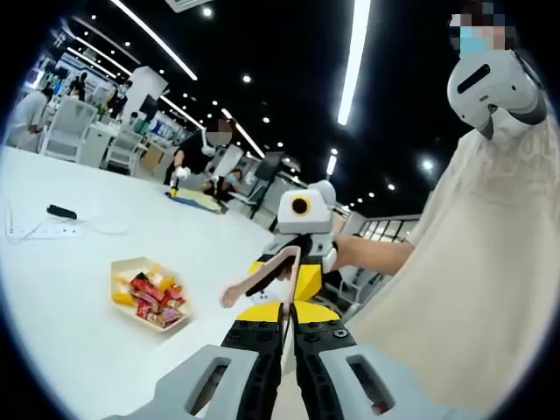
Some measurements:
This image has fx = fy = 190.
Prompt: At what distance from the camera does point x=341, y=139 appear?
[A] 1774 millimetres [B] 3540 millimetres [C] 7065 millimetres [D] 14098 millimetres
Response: B

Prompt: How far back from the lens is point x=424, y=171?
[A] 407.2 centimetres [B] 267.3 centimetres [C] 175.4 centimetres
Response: B

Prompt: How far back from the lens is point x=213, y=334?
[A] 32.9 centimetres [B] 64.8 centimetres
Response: A

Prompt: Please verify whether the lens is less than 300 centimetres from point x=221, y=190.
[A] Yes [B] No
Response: A

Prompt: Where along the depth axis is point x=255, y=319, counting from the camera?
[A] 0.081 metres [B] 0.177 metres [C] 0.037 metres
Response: A

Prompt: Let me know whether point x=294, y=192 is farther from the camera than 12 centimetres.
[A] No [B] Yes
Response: B

